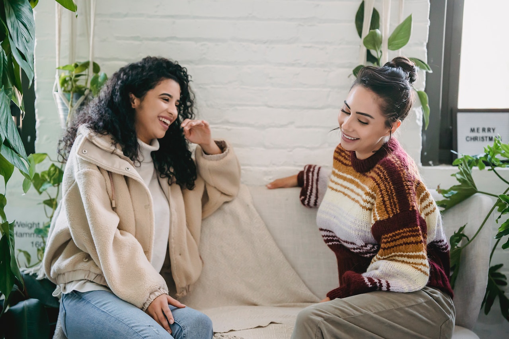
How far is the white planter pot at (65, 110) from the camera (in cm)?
173.6
